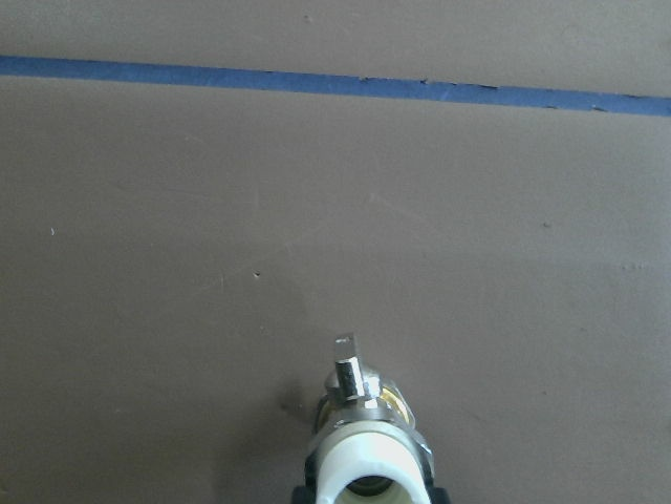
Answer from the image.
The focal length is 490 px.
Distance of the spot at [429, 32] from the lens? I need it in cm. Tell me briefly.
Measured from the camera, the spot at [429, 32] is 24.7 centimetres away.

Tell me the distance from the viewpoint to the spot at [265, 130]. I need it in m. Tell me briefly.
In this image, the depth of the spot at [265, 130] is roughly 0.242 metres.

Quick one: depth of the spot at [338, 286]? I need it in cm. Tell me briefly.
The camera sees the spot at [338, 286] at a depth of 23.8 centimetres.

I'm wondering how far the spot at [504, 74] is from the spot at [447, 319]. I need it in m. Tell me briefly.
A string stretched from the spot at [447, 319] to the spot at [504, 74] would measure 0.127 metres.

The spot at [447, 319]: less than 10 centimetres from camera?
Nope.

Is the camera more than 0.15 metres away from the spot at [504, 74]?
Yep.

